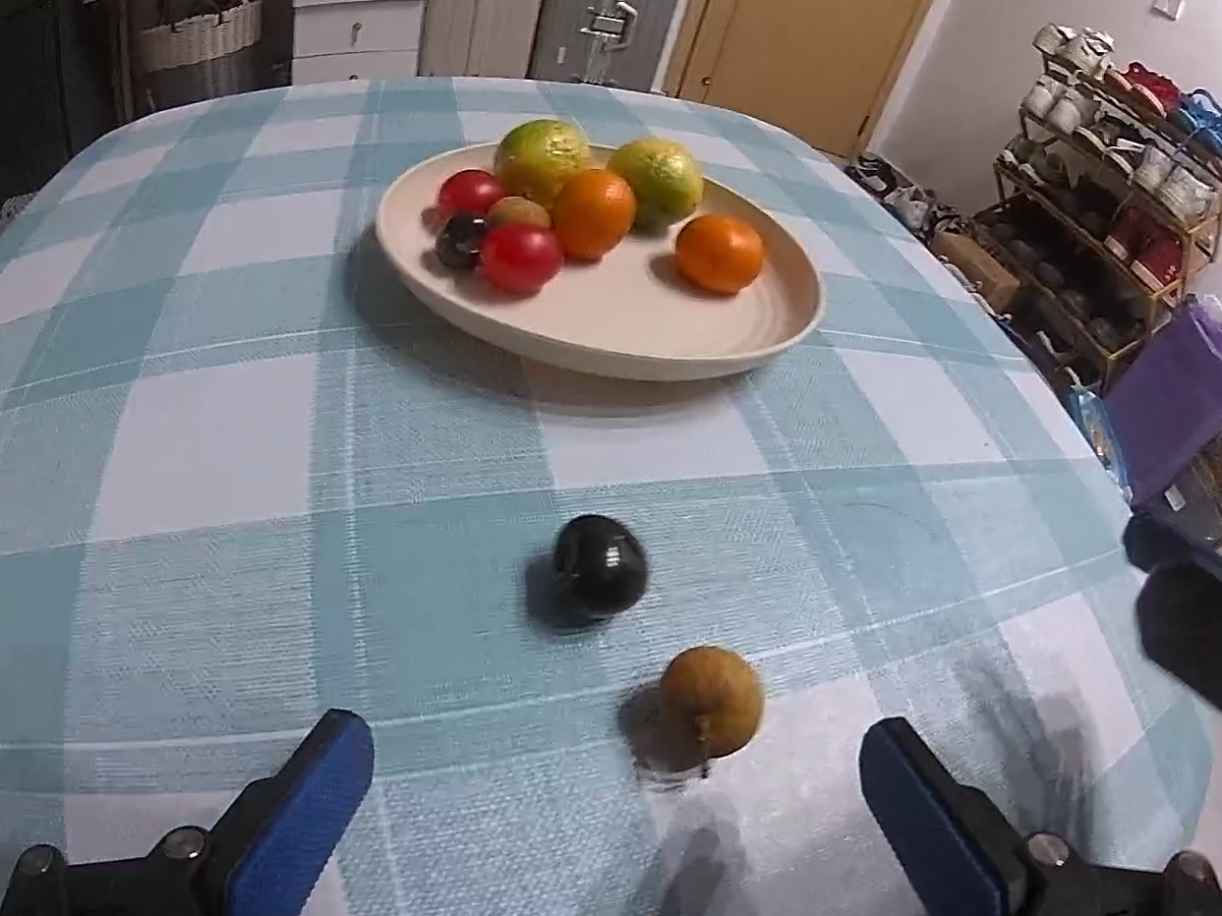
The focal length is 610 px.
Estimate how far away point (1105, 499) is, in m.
0.318
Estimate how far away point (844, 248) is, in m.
0.405
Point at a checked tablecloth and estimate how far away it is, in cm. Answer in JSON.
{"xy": [138, 539], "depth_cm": 16.0}
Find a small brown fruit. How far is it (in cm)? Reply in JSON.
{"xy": [710, 701], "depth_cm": 15.5}
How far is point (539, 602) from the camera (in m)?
0.185
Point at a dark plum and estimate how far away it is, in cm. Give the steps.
Position in the image: (601, 557)
Endpoints: (581, 515), (614, 614)
Span in the image = √((614 − 581)² + (614 − 515)²) = 104 px
Physical span ≈ 3.0 cm
Depth = focal length × physical span ÷ span in the image = 610 × 3.0 ÷ 104 = 17.6 cm
